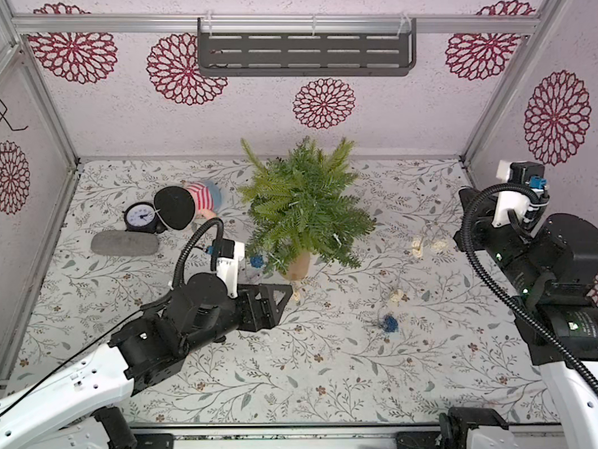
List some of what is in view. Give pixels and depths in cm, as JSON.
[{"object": "grey fabric glasses case", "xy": [113, 243], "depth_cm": 101.8}, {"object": "small green christmas tree", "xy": [303, 207], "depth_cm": 74.9}, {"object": "black alarm clock", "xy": [138, 216], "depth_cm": 107.2}]
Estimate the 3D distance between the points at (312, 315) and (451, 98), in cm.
69.7
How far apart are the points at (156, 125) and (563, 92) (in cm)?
99.6
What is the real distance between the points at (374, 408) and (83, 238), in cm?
77.4
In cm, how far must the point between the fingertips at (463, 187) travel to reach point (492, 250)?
12.9
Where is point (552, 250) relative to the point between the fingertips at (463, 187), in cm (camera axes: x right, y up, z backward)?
0.6, -7.6, 19.2
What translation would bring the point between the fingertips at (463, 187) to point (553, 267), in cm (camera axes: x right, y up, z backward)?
1.1, -9.7, 18.6
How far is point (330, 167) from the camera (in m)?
0.790
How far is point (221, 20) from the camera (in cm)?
93.3
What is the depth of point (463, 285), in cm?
98.2
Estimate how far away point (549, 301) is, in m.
0.498
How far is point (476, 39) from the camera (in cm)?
100.3
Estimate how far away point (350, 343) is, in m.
0.890
